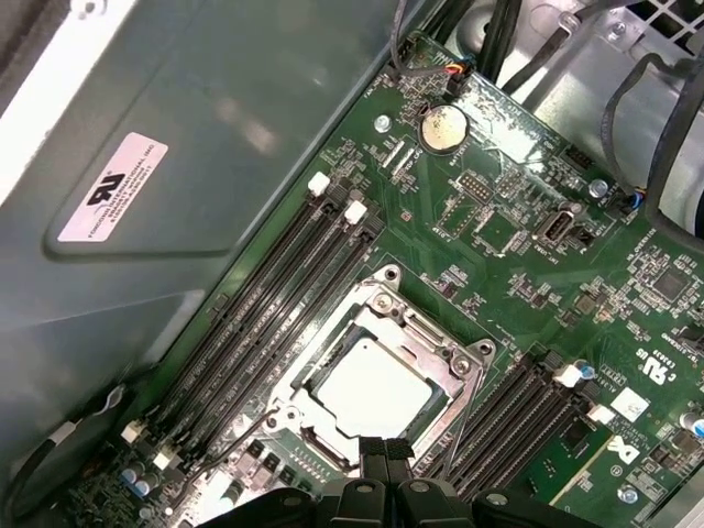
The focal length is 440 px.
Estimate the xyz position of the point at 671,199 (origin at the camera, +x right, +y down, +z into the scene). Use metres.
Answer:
(0.151, -0.033, 0.202)

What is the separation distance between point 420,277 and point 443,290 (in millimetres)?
12

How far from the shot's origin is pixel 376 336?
200 millimetres

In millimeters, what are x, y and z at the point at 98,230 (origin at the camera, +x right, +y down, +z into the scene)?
(-62, -10, 106)

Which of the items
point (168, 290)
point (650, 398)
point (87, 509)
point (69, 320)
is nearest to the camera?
point (69, 320)

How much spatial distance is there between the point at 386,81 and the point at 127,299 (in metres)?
0.144

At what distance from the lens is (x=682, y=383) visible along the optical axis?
0.636 ft

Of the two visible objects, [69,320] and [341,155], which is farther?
[341,155]

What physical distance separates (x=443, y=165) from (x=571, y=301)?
0.085 meters

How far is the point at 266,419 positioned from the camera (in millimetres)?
213

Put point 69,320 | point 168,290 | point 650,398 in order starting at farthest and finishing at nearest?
point 650,398
point 168,290
point 69,320

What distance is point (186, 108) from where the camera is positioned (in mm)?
103

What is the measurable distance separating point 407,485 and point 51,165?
0.336ft

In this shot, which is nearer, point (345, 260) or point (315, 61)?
point (315, 61)

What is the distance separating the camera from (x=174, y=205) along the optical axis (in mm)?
129

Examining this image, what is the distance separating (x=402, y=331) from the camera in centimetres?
19.8

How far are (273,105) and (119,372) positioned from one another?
13.6 centimetres

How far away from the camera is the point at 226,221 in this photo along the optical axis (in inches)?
6.81

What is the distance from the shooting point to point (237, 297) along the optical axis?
21.1cm

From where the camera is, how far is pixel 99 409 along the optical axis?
0.644ft

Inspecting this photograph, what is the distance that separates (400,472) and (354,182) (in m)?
0.129

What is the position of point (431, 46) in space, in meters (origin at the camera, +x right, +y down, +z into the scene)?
(0.037, -0.102, 0.197)

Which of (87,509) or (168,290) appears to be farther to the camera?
(87,509)
